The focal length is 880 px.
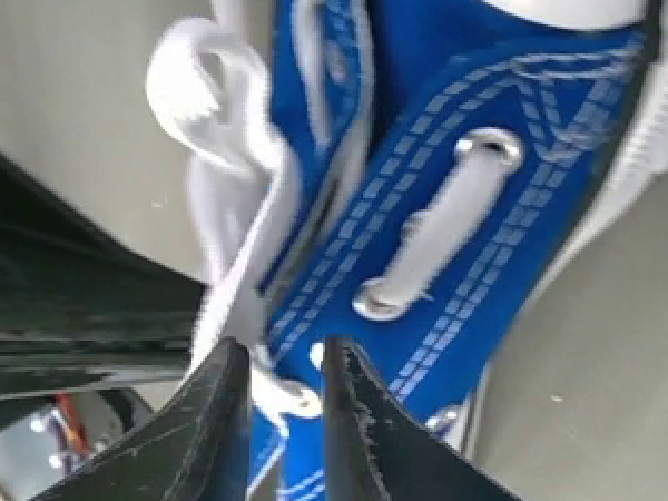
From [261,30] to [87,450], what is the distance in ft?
1.25

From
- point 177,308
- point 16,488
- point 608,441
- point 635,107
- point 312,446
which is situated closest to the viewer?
point 635,107

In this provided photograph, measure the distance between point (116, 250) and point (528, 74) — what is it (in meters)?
0.09

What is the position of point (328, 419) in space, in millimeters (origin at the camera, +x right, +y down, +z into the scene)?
(-1, 23, 117)

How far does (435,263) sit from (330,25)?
49mm

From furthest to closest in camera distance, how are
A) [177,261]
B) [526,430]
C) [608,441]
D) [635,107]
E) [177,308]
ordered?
[177,261] → [526,430] → [608,441] → [177,308] → [635,107]

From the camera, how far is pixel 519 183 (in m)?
0.14

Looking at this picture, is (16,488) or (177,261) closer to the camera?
(177,261)

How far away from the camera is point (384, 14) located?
0.15m

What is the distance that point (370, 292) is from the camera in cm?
15.1

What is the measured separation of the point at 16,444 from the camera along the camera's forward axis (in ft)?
2.25

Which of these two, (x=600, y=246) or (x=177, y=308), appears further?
(x=600, y=246)

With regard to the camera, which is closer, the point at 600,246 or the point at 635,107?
the point at 635,107

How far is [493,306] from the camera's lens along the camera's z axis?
0.520ft

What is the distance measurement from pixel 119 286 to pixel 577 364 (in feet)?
0.36

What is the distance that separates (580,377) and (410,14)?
10.6cm

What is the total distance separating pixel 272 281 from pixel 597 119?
0.06 metres

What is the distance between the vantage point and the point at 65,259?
167mm

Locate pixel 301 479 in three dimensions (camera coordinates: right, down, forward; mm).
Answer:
(-7, 49, 188)

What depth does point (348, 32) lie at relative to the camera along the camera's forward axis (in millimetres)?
153

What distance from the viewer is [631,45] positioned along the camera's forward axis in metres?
0.12

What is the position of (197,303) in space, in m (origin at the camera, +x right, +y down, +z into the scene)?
(-0.025, 0.010, 0.157)

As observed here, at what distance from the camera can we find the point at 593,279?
19.2 cm
